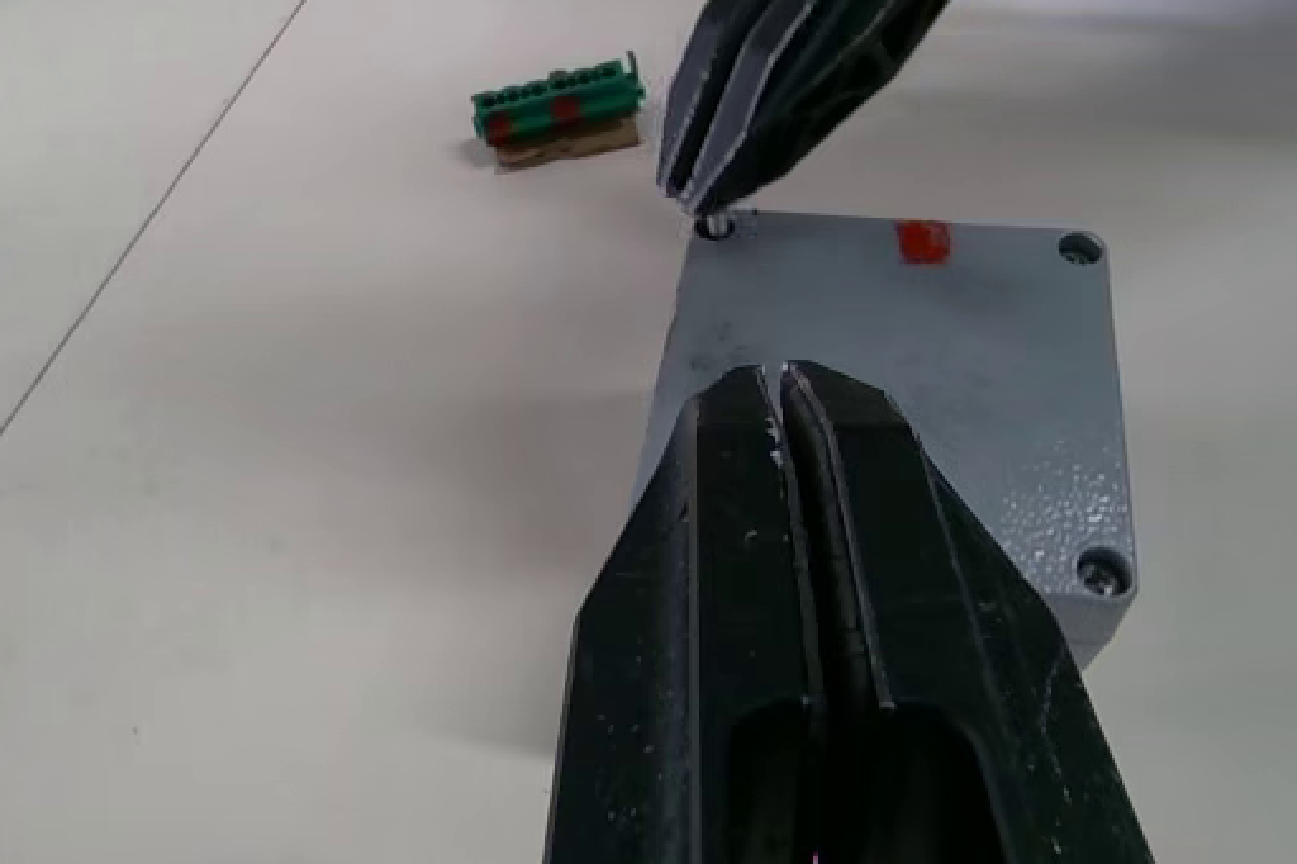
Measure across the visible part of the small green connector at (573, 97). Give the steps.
Actual span ≈ 4.9 cm
Edge pixels: (476, 121), (641, 81)
Span in pixels = √((641 − 476)² + (121 − 81)²) = 170 px
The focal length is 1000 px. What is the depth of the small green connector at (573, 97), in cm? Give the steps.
Distance from the camera = focal length × actual span ÷ span in pixels = 1000 × 4.9 ÷ 170 = 28.8 cm
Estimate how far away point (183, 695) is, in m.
0.206
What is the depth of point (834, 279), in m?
0.178
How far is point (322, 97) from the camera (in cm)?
32.0
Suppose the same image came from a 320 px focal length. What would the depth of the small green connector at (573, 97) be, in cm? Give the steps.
Distance from the camera = focal length × actual span ÷ span in pixels = 320 × 4.9 ÷ 170 = 9.2 cm
